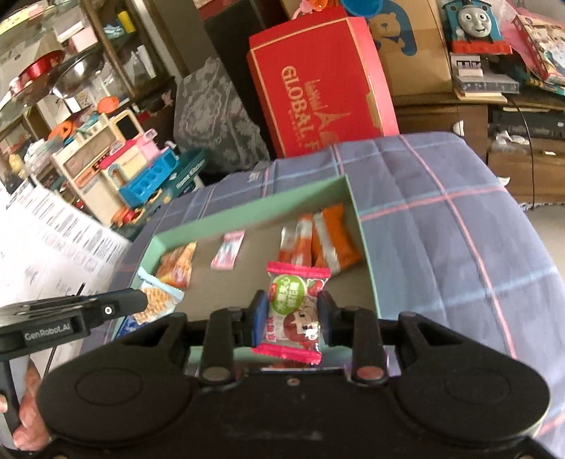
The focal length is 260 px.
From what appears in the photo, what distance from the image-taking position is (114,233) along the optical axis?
0.697m

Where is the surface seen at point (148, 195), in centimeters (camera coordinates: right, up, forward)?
(-55.2, 14.5, 89.7)

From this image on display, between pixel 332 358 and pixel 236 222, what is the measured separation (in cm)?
28.3

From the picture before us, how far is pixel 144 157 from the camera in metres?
0.968

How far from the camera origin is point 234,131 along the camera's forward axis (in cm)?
102.3

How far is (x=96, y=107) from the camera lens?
2.867 ft

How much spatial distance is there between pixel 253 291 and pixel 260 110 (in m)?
0.761

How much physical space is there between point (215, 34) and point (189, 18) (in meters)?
0.571

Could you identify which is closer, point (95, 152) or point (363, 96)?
point (363, 96)

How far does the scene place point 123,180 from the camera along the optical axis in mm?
898

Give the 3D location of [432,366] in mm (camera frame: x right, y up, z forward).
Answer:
(35, -33, 53)

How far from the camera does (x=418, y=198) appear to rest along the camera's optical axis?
366 millimetres

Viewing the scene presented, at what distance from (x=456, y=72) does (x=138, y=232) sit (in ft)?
3.714

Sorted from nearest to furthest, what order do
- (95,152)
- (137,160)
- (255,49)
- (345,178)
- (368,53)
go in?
(345,178)
(368,53)
(255,49)
(95,152)
(137,160)

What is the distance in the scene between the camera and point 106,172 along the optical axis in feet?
2.645

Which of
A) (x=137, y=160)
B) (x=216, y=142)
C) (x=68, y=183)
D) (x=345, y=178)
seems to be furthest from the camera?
(x=216, y=142)

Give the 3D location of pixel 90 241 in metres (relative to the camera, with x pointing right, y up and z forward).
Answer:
(-0.607, -0.024, 0.622)

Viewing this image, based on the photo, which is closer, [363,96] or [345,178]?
[345,178]

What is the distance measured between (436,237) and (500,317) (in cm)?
13.8

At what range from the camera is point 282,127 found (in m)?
0.673

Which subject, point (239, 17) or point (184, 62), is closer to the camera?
point (239, 17)

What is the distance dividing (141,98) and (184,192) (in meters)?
0.617

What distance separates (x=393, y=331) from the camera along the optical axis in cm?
8.5
